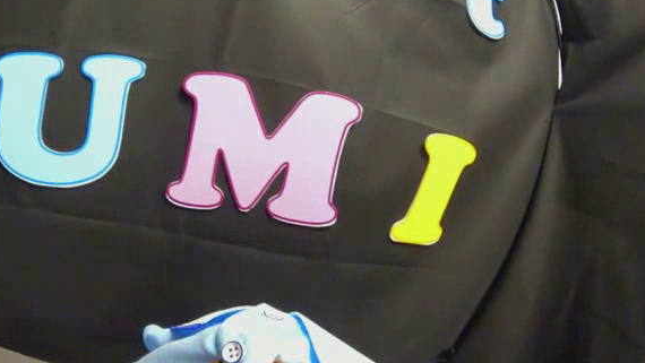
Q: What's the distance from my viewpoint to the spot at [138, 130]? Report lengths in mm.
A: 649
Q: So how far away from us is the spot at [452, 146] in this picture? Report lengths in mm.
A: 851
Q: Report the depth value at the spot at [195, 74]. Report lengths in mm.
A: 661
